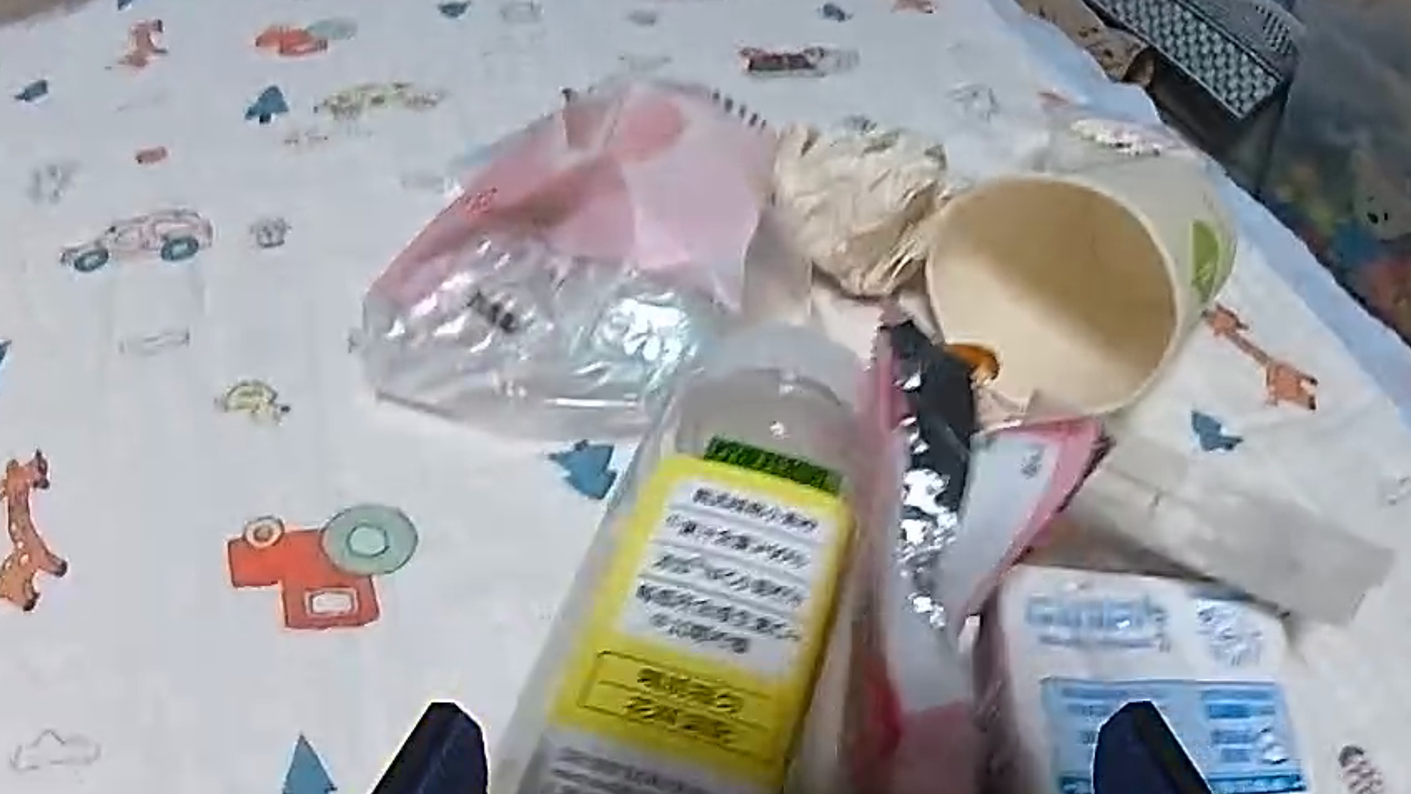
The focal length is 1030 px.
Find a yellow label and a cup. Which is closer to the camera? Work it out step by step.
Yellow label: pixel (704, 640), depth: about 15.5 cm
Cup: pixel (1075, 278), depth: about 27.6 cm
Depths: 15.5 < 27.6
Closer: yellow label
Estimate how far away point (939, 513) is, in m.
0.151
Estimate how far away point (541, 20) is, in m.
0.412
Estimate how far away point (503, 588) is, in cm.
21.9
